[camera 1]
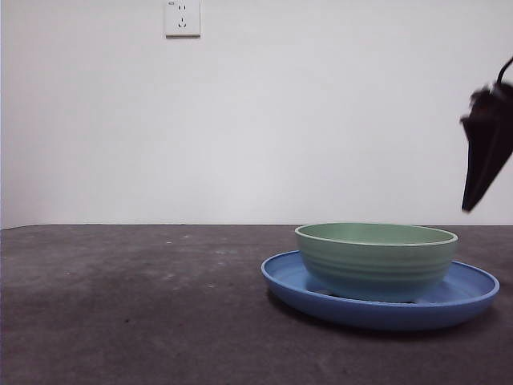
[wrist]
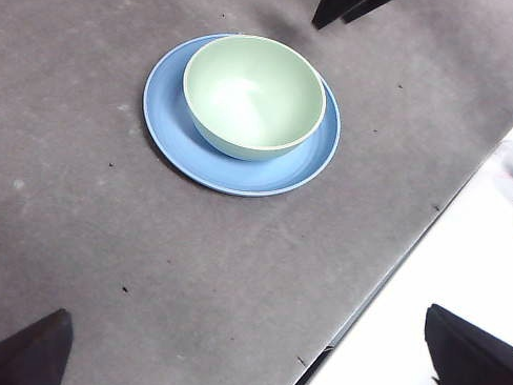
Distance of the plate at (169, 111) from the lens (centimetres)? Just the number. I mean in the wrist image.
47.5
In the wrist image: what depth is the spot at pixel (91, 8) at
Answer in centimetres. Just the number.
53.5
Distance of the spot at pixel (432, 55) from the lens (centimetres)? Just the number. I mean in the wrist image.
61.1
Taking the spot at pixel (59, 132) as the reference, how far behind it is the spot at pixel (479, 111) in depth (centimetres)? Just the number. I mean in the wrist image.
12.6
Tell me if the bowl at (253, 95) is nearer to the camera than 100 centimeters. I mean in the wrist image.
Yes.
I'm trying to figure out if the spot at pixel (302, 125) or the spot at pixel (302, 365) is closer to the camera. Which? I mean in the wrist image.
spot at pixel (302, 365)
